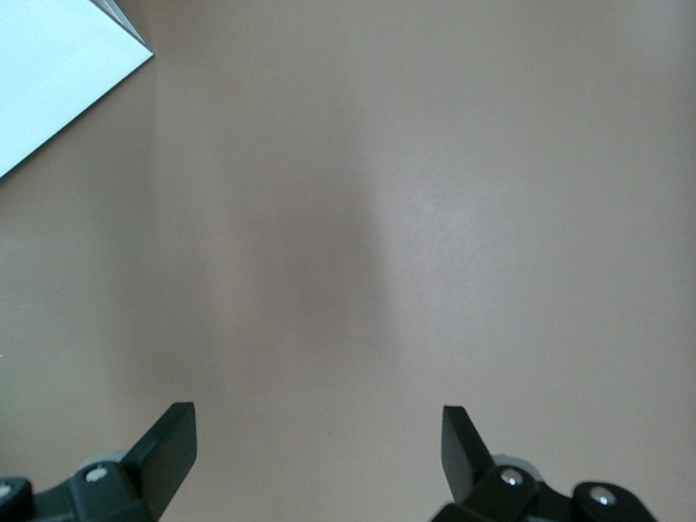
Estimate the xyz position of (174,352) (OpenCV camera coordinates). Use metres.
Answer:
(-0.204, 0.104, 0.484)

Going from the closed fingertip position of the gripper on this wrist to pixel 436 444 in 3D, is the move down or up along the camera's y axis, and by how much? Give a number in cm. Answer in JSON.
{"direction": "down", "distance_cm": 14.2}

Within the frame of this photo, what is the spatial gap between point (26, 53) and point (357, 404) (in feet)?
1.507

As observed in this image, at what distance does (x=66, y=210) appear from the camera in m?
0.482

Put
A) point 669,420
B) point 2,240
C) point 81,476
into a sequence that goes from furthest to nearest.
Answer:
point 2,240 → point 669,420 → point 81,476

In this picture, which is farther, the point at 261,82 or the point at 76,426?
the point at 76,426

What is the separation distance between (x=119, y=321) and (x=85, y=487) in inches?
17.25

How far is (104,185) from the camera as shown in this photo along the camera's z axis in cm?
47.5

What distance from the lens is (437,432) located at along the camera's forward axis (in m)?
0.464

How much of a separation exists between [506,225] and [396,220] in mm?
114

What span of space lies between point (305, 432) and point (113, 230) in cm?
31.8

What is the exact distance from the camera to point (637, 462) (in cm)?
44.7

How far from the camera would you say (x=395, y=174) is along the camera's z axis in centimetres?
44.5

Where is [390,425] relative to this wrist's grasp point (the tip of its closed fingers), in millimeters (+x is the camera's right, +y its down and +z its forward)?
(56, 122, 304)

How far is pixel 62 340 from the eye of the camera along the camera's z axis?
0.496 meters

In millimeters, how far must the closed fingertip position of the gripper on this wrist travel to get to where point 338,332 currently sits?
301

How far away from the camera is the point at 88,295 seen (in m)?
0.488

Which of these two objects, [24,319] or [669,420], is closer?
[669,420]

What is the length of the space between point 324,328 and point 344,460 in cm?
15.4

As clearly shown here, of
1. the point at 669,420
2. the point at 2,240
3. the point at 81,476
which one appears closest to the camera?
the point at 81,476

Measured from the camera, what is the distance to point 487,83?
429 mm

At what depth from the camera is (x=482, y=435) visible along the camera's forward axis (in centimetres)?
46.0

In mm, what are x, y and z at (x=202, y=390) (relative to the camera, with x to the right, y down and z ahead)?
(-171, 148, 485)

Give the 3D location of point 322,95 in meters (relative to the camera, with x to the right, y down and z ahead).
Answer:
(-0.030, -0.178, 0.445)

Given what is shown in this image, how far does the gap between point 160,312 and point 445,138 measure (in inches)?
14.59

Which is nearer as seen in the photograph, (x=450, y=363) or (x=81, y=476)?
(x=81, y=476)

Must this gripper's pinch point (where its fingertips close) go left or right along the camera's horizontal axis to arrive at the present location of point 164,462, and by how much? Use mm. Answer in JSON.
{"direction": "left", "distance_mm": 45}
